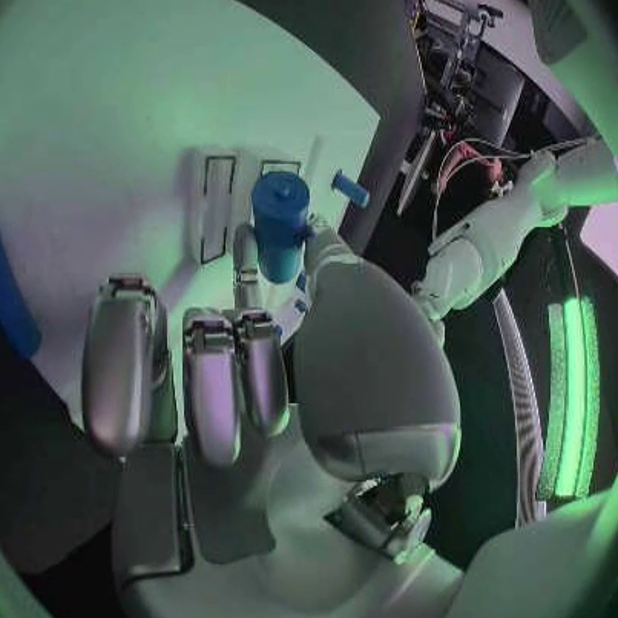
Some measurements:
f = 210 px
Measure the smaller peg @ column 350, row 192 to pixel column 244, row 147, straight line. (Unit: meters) 0.133
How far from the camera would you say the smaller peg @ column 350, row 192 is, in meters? 0.206
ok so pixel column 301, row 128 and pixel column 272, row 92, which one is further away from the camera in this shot pixel column 301, row 128
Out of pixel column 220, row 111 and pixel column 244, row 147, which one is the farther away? pixel column 244, row 147
